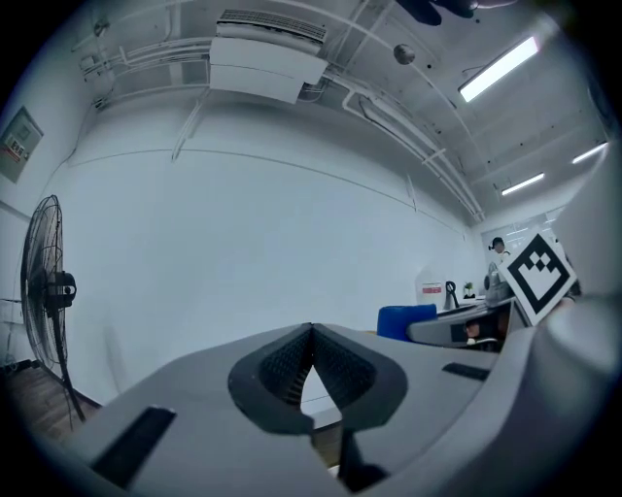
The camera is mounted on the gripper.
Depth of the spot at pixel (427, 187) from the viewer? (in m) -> Depth: 2.235 metres.
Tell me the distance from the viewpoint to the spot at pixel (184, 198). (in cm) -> Around 81.5 centimetres.
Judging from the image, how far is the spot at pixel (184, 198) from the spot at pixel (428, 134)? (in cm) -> 331.5 centimetres or so.
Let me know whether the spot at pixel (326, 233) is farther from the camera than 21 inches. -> yes
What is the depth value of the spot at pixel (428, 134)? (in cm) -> Maybe 166.2 centimetres.
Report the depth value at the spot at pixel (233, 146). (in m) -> Close to 1.056 metres.
